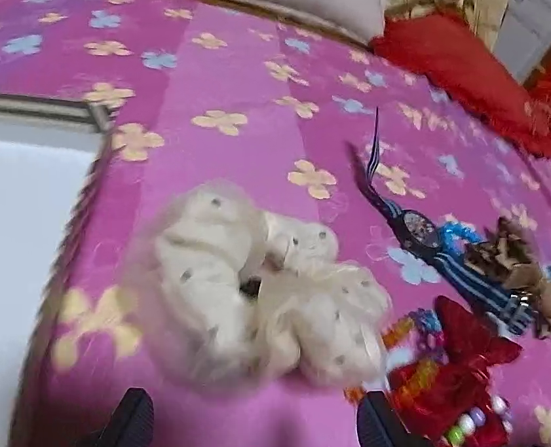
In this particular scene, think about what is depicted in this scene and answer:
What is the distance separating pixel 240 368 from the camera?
147mm

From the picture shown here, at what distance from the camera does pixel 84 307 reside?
0.167m

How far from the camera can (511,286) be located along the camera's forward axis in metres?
0.272

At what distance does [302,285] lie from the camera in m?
0.160

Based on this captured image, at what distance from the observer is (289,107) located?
362 millimetres

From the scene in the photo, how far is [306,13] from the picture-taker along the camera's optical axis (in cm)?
72.3

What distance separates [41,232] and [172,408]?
4.37 inches

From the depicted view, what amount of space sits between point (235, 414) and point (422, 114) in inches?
18.08

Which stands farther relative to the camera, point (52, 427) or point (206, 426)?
point (206, 426)

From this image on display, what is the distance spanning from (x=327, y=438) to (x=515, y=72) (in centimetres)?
142.4

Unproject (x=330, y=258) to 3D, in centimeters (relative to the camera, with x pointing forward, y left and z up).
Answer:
(20.2, -2.8, -1.7)

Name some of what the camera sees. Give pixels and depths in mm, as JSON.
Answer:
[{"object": "cream scrunchie", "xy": [259, 300], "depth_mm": 156}]

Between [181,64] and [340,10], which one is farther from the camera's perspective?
[340,10]

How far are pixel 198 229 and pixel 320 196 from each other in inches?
5.41

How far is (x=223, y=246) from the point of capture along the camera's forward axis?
0.552 feet

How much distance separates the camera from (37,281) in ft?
0.534

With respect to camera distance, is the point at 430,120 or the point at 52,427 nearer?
the point at 52,427

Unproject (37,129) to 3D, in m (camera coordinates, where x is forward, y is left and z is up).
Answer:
(0.211, 0.141, 0.063)
